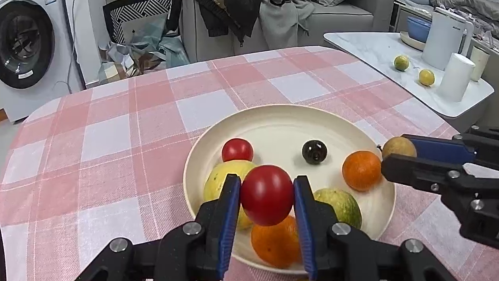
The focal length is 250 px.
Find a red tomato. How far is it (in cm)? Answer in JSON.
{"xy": [267, 194], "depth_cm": 12.0}
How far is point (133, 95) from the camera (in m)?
0.40
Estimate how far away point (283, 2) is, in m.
1.43
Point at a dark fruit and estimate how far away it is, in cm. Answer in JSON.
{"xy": [313, 151], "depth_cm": 28.1}
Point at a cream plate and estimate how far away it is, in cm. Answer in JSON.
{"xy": [276, 130], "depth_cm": 33.2}
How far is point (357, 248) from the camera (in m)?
0.07
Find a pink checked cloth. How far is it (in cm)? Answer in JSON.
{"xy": [93, 171], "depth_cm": 25.8}
